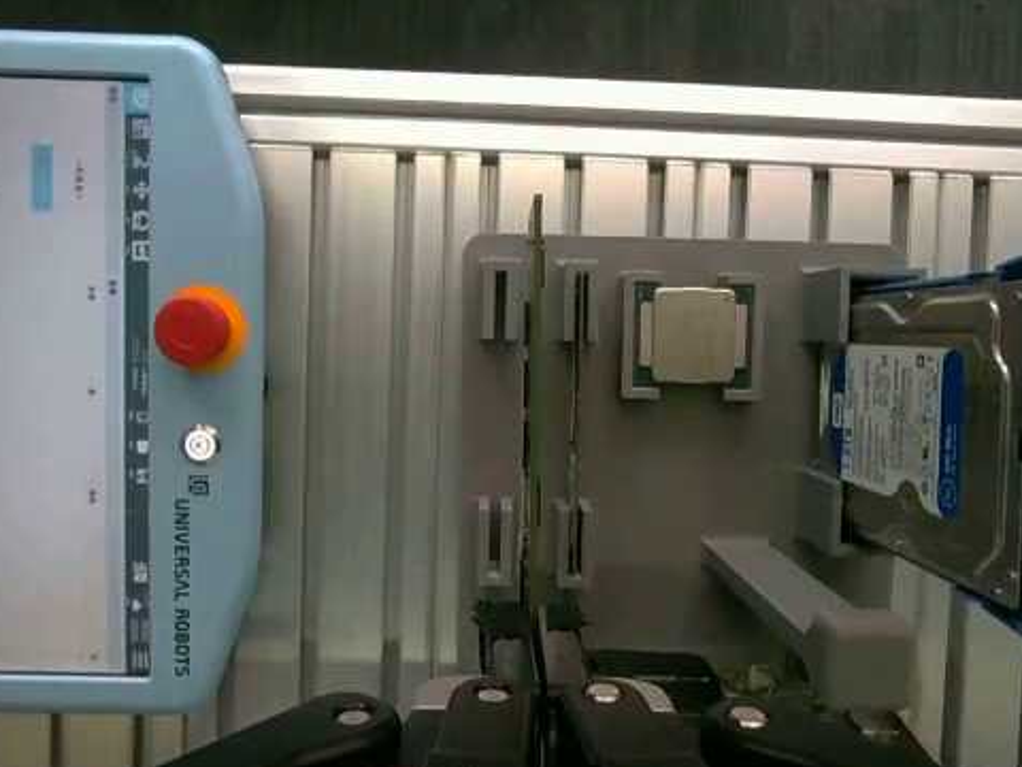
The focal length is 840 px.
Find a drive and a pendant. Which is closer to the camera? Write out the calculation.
Drive: at (922, 431), depth ~ 30.4 cm
Pendant: at (9, 380), depth ~ 36.3 cm
Depths: 30.4 < 36.3
Answer: drive
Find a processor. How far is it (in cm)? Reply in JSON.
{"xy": [693, 335], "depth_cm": 38.2}
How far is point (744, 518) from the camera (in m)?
0.400
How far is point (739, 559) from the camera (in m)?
0.373
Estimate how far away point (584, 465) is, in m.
0.396
